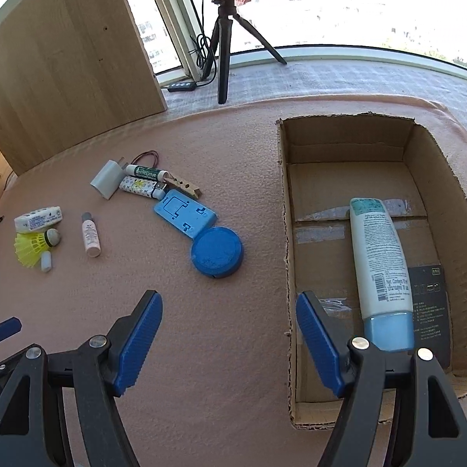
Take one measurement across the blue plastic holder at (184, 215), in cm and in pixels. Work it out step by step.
Physical size ≈ 3.8 cm
Opposite edges: (175, 227), (195, 200)
Size in the image = √((195 - 175)² + (227 - 200)²) = 34 px
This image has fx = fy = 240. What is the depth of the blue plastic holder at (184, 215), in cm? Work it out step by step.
Distance = focal length × physical size / size in the image = 240 × 3.8 / 34 = 26.8 cm
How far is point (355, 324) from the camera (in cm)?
16.9
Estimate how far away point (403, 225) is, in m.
0.197
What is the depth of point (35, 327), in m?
0.247
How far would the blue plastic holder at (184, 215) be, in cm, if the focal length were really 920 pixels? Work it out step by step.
Distance = focal length × physical size / size in the image = 920 × 3.8 / 34 = 102.8 cm
